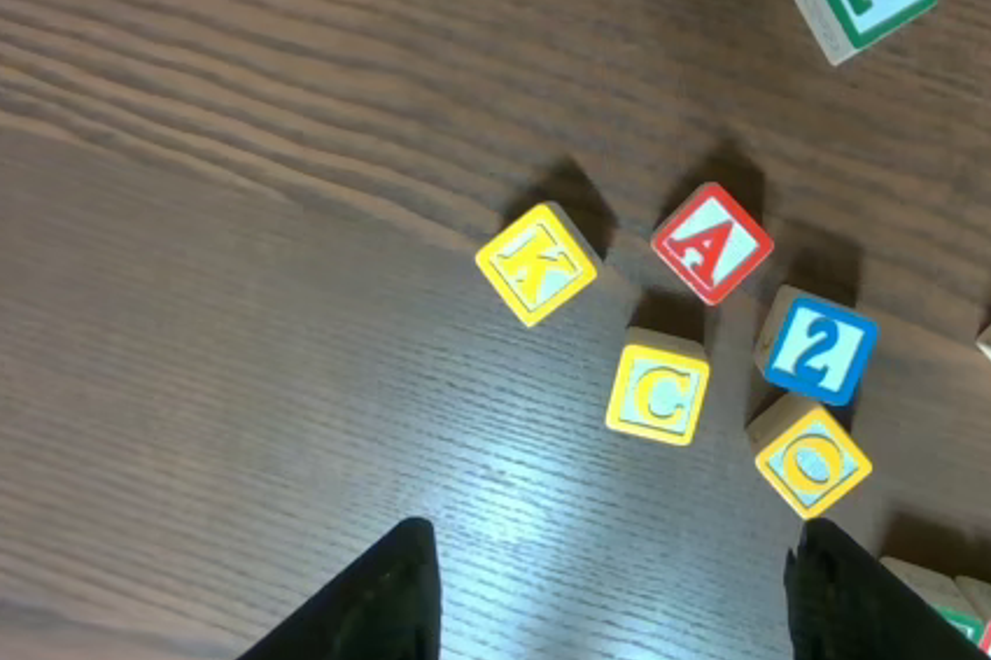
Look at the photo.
Measured against the claw, the yellow cube located at x=537, y=262 lies left.
The off-center distance of the yellow block located at x=812, y=460 from the gripper centerline is 6.9 cm to the right.
Depth-wise, along the approach, the yellow cube located at x=537, y=262 lies in front of the fingers by 15.6 cm.
